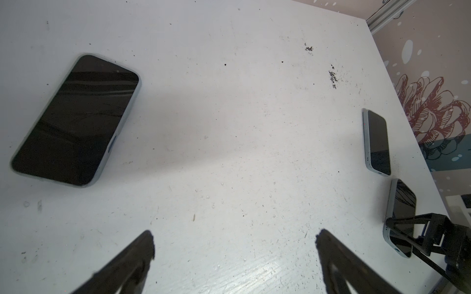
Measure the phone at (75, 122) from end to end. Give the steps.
Real size ≈ 14.5 cm
Endpoints: (50, 179), (105, 60)
Size in pixels = √((105 - 50)² + (179 - 60)²) = 131 px
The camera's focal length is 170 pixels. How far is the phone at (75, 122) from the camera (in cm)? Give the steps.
Depth = focal length × real size / size in pixels = 170 × 14.5 / 131 = 18.8 cm
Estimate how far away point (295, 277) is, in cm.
25.2
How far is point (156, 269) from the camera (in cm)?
19.2
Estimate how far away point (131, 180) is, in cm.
20.5
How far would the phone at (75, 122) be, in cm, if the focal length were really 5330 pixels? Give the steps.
Depth = focal length × real size / size in pixels = 5330 × 14.5 / 131 = 590.0 cm
